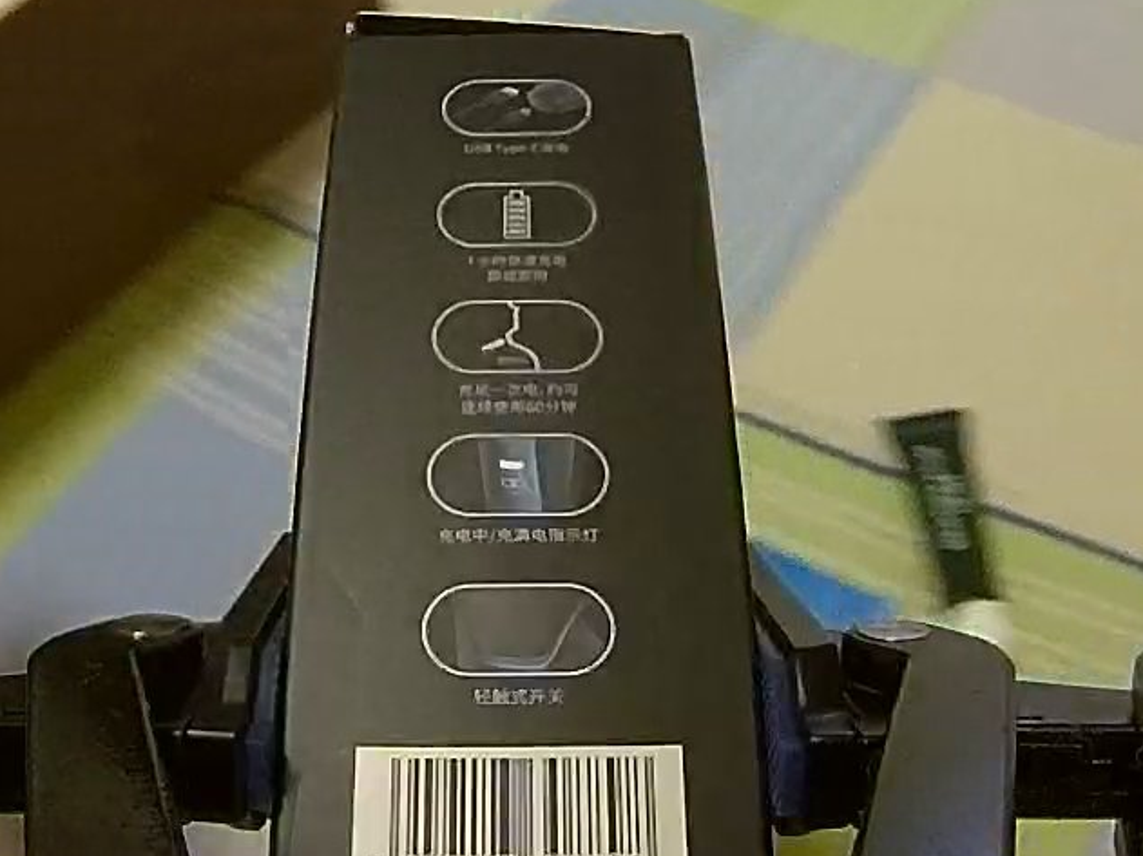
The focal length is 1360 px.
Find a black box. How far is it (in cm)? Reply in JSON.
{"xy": [524, 721], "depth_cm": 8.8}
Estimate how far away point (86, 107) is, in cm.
37.1
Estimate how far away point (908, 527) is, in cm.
33.4
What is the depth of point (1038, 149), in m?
0.43
